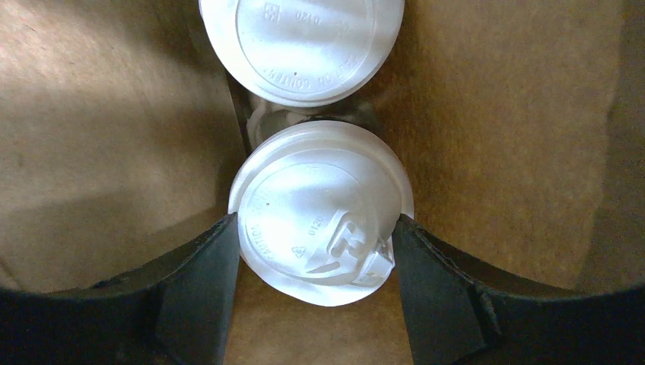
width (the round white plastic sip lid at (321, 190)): 7.1 centimeters.
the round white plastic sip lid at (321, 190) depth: 13.7 centimeters.
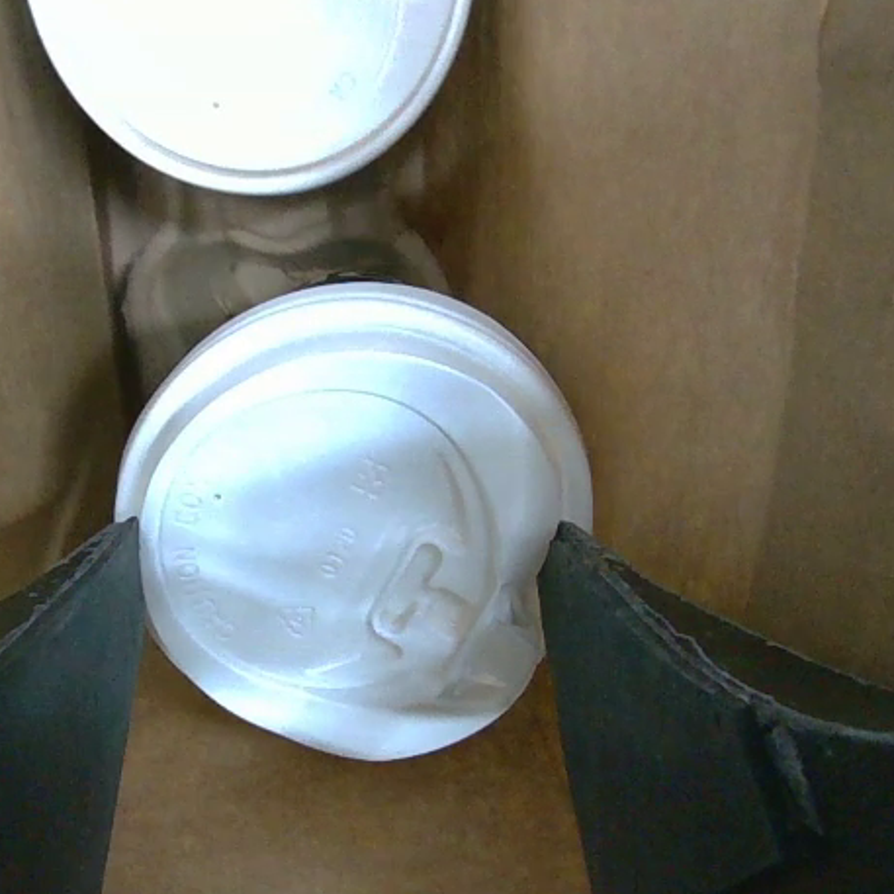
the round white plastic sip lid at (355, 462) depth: 14.0 centimeters.
